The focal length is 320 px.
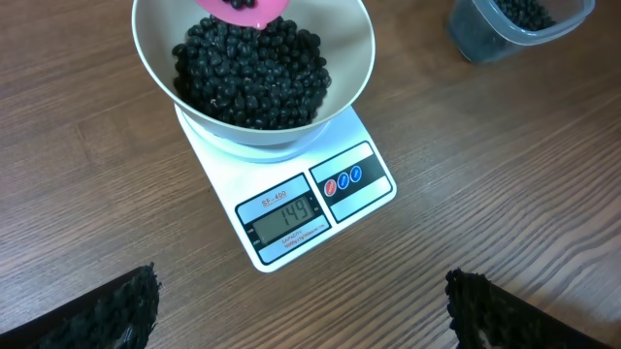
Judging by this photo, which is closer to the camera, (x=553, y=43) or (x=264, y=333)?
(x=264, y=333)

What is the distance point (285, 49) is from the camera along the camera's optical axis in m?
0.280

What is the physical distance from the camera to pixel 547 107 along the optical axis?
40.0 cm

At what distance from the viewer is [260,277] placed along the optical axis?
0.876ft

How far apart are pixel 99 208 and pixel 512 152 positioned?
427 millimetres

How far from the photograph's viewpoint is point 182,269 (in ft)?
0.841

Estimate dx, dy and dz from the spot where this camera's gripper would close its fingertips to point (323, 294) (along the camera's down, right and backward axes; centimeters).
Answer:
(7.0, 1.1, -17.9)

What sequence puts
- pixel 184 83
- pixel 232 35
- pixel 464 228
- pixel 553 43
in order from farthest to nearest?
pixel 553 43 → pixel 464 228 → pixel 232 35 → pixel 184 83

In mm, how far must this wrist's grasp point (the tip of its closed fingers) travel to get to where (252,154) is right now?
179

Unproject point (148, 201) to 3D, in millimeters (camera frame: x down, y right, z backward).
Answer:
(22, -139, -266)

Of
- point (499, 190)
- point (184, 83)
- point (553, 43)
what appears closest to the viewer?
point (184, 83)

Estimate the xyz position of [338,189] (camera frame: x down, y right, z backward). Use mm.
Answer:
(13, 23, -285)

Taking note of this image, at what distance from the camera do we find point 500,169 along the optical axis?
0.355 m

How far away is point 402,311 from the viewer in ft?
0.935

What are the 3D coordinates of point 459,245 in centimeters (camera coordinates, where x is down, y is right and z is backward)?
(7.1, 14.8, -31.6)

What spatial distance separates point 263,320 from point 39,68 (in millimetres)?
297

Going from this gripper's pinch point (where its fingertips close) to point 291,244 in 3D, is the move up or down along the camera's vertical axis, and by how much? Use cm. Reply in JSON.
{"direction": "down", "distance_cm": 2.4}

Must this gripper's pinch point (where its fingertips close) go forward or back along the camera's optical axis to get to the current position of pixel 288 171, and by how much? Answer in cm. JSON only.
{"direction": "forward", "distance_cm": 18.0}

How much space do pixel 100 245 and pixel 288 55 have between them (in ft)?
0.730

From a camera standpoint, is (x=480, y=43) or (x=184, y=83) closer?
(x=184, y=83)

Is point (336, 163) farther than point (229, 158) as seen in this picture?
Yes

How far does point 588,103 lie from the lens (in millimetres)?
419

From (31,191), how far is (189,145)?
12.5 cm

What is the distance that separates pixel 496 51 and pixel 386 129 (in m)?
0.161

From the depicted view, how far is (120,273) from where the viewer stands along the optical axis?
9.68 inches

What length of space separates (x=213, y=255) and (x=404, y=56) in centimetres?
30.3

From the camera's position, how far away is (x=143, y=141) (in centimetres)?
27.9
